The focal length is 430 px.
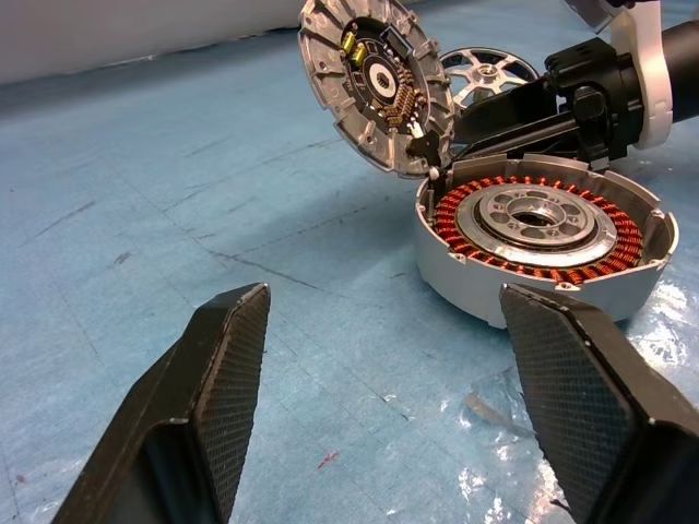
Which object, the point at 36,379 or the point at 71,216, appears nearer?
the point at 36,379

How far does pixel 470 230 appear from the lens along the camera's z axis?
169mm

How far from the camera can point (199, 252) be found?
0.213 m

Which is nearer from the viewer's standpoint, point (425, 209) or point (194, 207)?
point (425, 209)

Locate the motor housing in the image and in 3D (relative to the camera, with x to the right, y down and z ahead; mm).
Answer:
[544, 247], at (71, -7, 156)

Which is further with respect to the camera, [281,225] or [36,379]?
[281,225]

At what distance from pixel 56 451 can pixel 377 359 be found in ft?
0.355

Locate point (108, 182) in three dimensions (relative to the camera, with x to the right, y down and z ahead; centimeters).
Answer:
(-15.7, -5.4, 27.8)

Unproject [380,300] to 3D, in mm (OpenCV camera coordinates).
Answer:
(13, 15, 180)

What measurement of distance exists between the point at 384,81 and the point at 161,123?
0.788 ft

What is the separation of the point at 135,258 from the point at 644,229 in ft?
0.747

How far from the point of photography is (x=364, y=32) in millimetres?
187

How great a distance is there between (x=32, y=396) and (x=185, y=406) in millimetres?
128

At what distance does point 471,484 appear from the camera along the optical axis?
0.120 meters

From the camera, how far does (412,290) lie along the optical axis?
18.3 cm

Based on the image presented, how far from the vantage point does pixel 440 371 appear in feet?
0.493

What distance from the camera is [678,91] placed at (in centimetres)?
20.5

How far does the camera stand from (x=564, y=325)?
3.05 inches
